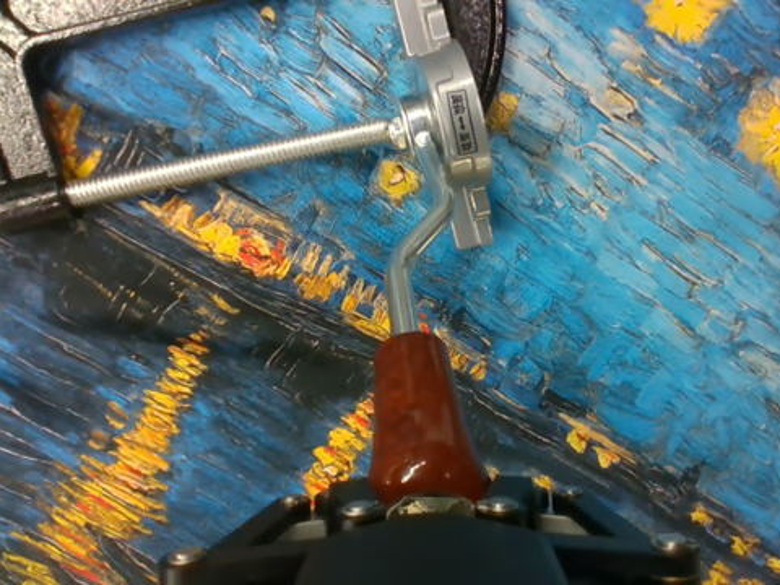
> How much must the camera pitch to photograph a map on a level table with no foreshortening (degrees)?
13 deg
